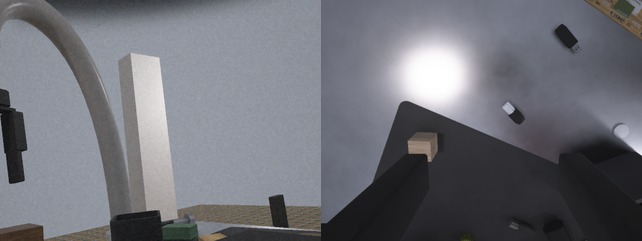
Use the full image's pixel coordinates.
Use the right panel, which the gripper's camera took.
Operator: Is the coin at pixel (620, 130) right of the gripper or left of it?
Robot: Confirmed: right.
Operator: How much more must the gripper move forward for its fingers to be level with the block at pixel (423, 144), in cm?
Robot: The block at pixel (423, 144): 14.3 centimetres.
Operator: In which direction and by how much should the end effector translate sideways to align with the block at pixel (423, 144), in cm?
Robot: I'd say 9.6 centimetres to the left.
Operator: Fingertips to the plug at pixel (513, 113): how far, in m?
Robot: Around 0.160 metres to the plug at pixel (513, 113).
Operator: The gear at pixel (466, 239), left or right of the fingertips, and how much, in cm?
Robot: From here, 4.7 centimetres to the left.
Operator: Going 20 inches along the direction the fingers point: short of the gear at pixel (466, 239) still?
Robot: no
